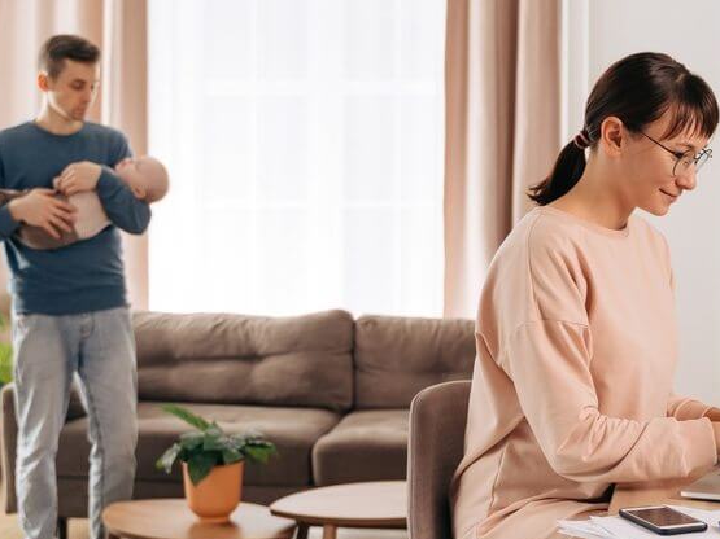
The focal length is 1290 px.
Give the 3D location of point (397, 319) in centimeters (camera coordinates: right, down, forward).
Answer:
(13, 18, 460)

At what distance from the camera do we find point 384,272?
495cm

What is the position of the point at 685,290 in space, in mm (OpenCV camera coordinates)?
(1148, 75, 4466)

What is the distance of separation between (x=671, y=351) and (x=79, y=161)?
221 centimetres

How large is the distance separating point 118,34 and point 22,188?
1497 millimetres

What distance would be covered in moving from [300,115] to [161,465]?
2.15m

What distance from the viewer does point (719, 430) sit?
1.65 metres

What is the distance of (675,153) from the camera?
1.78 m

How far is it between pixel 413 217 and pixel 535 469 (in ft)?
10.5

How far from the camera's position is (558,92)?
15.2 feet

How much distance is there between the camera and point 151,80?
199 inches

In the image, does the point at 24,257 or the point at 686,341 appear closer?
the point at 24,257

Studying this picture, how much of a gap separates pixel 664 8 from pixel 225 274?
1.94 meters

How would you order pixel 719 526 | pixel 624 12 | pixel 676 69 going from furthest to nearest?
1. pixel 624 12
2. pixel 676 69
3. pixel 719 526

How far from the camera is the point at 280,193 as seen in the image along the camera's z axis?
5011 mm

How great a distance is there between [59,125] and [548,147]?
5.84 ft

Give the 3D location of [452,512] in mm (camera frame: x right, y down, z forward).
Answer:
(138, 364, 1917)

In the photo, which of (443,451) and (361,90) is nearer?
(443,451)

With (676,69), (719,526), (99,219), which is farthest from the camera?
(99,219)

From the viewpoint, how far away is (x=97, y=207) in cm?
360

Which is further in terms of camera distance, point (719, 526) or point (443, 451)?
point (443, 451)

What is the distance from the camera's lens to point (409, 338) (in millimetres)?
4523

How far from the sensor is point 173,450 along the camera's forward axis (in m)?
3.21
